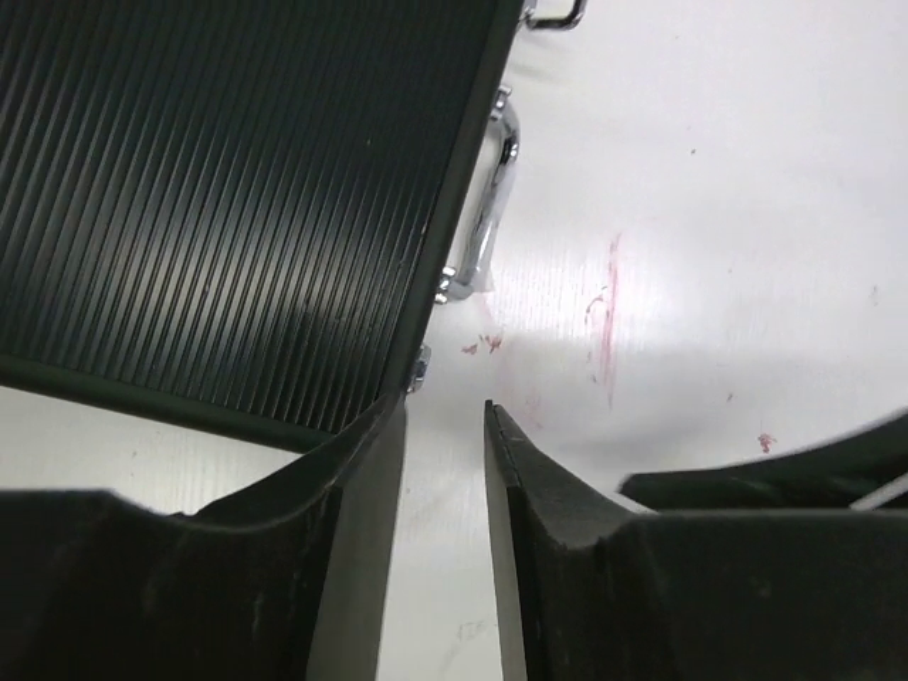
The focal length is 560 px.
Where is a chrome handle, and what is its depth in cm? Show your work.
Pixel: (458, 284)
Opposite edges: (457, 299), (514, 110)
Span in the image = √((514 − 457)² + (299 − 110)²) = 197 px
Physical span ≈ 11.3 cm
Distance = focal length × physical span / span in the image = 560 × 11.3 / 197 = 32.1 cm
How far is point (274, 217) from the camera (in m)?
0.236
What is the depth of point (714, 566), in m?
0.033
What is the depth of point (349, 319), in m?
0.247
